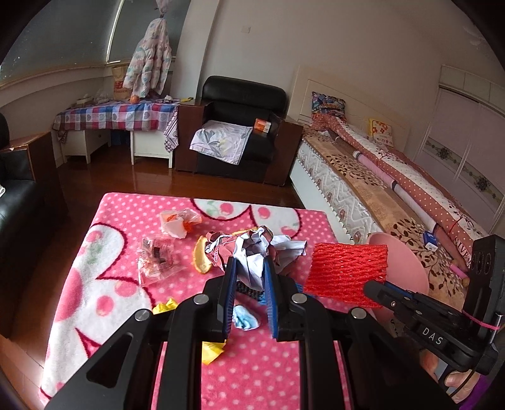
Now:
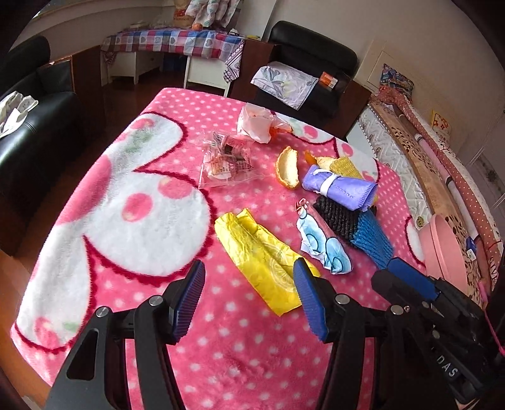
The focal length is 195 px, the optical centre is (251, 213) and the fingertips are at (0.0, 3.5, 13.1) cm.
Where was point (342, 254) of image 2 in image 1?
[248, 316]
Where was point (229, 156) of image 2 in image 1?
[155, 260]
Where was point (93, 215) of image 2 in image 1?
[78, 314]
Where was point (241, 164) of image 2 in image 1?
[164, 265]
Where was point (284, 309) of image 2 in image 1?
[209, 360]
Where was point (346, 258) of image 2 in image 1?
[253, 318]
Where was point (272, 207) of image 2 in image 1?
[194, 290]
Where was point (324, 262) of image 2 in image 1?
[235, 323]
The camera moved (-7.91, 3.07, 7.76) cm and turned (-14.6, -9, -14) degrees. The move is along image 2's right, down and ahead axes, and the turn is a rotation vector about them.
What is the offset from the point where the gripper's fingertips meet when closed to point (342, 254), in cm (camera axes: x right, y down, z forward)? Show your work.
In image 1: (248, 316)
Lens distortion: too large to triangulate
Depth ≈ 17.0 cm
Right of the camera ≈ 8.8 cm
Down from the camera ≈ 3.9 cm
From the fingertips = (right, down, depth) - fingertips = (8.8, 3.9, 17.0) - (0.0, 3.5, 13.1) = (8.8, 0.4, 3.9) cm
Would closing now pinch that exact spot? no
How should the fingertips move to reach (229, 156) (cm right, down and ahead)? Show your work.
In image 1: (155, 260)
Lens distortion: too large to triangulate
Depth ≈ 21.1 cm
Right of the camera ≈ -2.4 cm
Down from the camera ≈ -6.5 cm
From the fingertips = (right, down, depth) - fingertips = (-2.4, -6.5, 21.1) - (0.0, 3.5, 13.1) = (-2.4, -10.0, 8.0) cm
Would closing now pinch that exact spot? no
